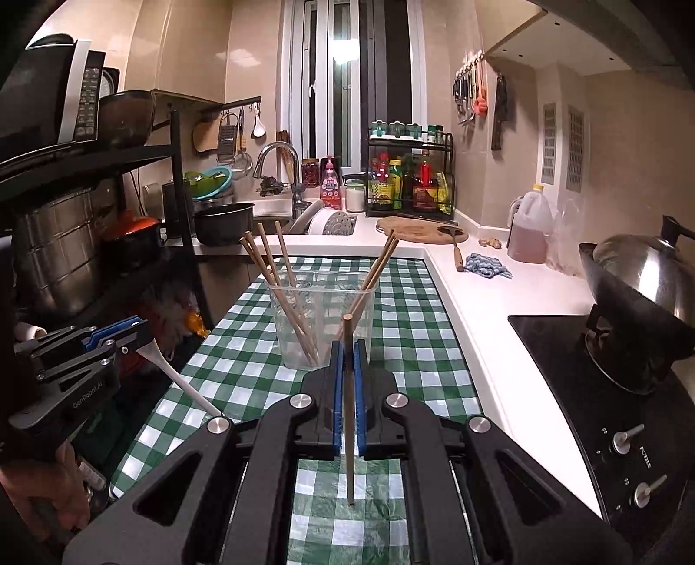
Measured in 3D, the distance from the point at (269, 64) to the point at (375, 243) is 116.1 cm.
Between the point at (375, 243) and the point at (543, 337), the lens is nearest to the point at (543, 337).
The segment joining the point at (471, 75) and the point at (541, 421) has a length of 108.5 cm.
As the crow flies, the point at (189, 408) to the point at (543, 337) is 58.9 cm.
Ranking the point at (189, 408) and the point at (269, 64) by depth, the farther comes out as the point at (269, 64).
